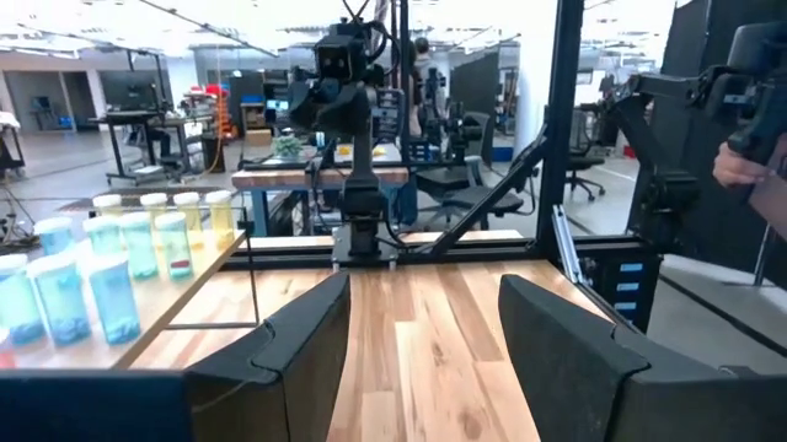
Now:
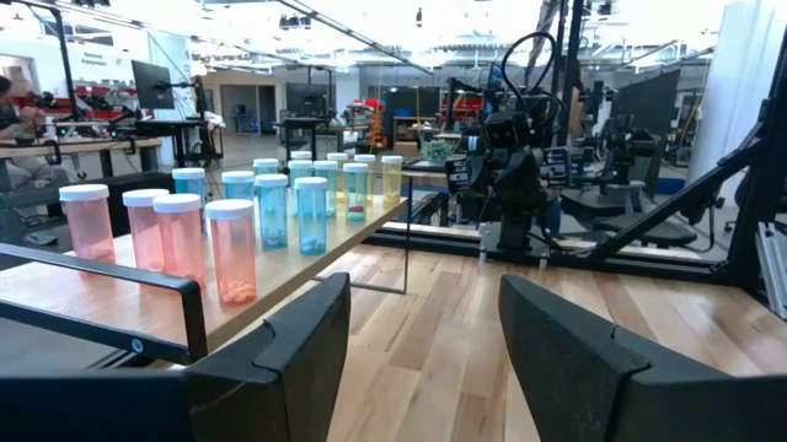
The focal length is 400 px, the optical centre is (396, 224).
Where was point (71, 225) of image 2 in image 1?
out of view
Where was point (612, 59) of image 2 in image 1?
[445, 41]
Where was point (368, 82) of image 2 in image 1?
[206, 67]
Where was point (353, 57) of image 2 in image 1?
[184, 38]
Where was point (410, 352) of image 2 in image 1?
hidden
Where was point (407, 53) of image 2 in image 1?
[246, 35]
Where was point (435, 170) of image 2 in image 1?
[288, 167]
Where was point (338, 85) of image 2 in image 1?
[170, 70]
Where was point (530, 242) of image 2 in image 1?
[379, 245]
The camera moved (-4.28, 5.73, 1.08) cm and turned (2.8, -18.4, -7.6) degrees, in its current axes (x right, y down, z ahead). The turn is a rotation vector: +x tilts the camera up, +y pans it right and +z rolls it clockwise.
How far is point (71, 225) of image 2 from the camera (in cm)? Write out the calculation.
In image 1: out of view, so can't triangulate
Estimated depth ≈ 26.7 cm
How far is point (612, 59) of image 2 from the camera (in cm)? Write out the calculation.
In image 1: (445, 41)
Lens distortion: small
Corrected for the turn = (445, 41) rotated by (-2.8, 18.4, 7.6) degrees = (609, 64)
Disparity in y = 64 - 59 = 5 px, too small to triangulate
Estimated depth ≈ 420.3 cm
